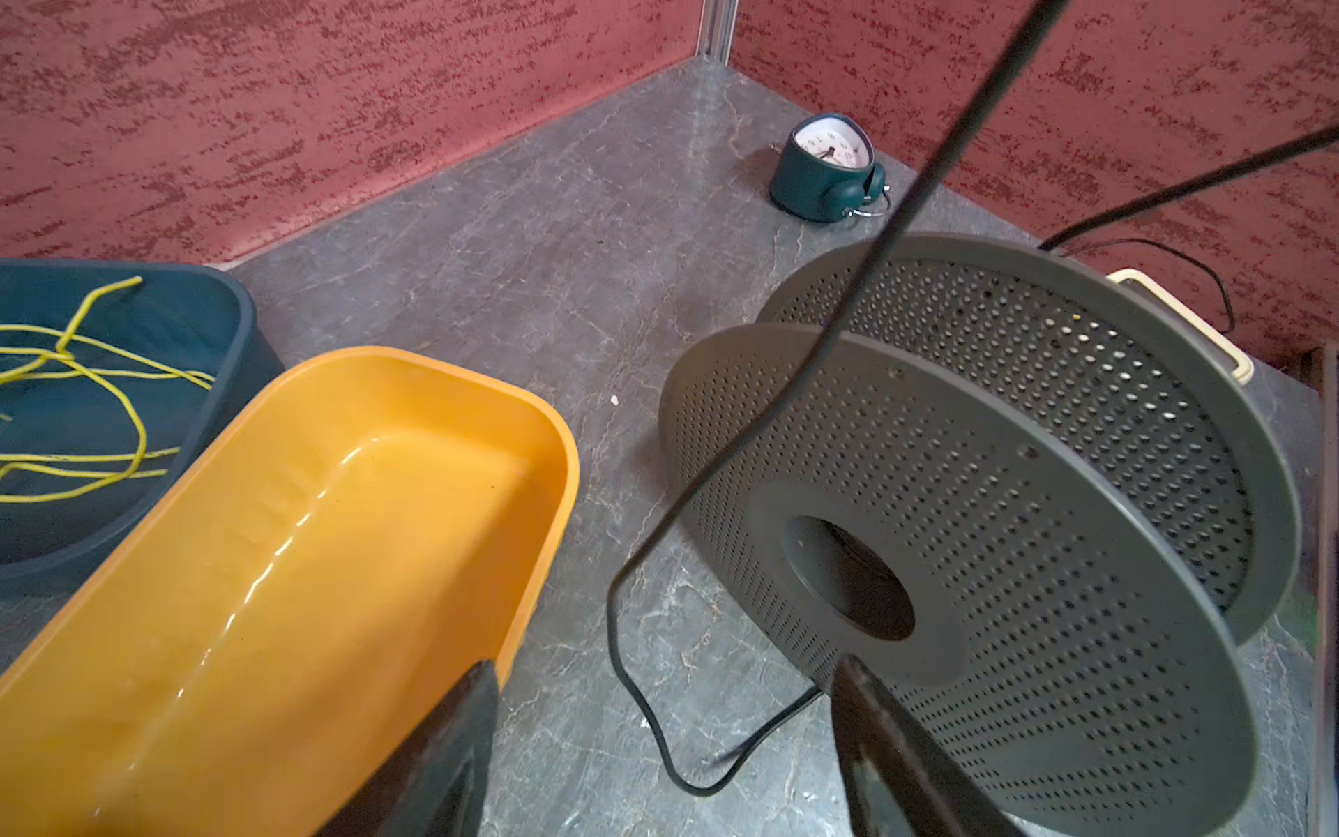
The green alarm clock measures 9.2 centimetres across.
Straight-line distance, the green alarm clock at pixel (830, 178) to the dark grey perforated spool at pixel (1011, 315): 32.2 centimetres.
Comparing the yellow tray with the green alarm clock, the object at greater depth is the green alarm clock.
